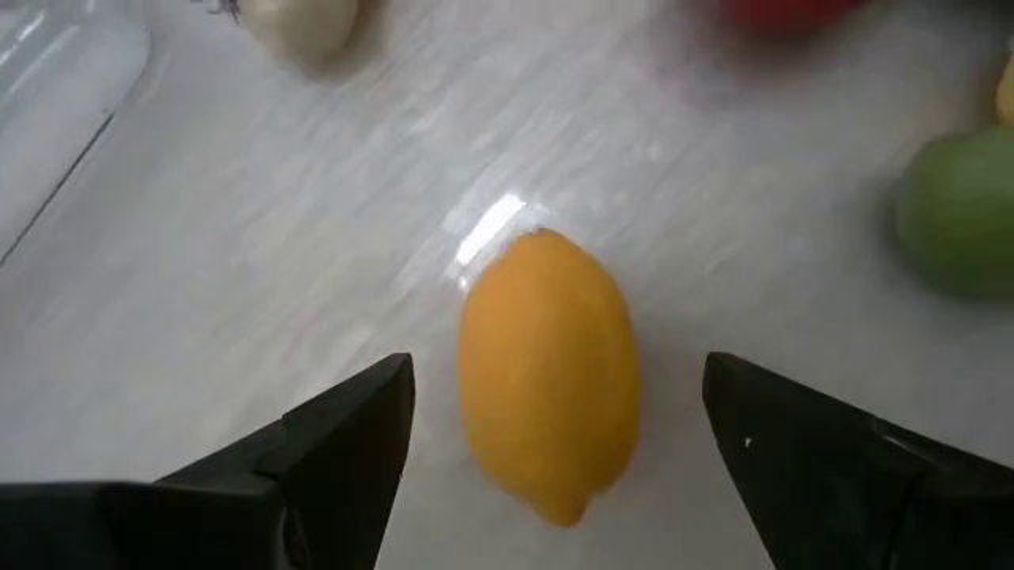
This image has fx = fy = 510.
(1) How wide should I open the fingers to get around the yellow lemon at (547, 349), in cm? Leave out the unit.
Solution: 4.8
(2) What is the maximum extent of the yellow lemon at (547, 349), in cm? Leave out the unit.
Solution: 7.8
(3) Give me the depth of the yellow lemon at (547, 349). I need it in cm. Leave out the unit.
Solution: 12.5
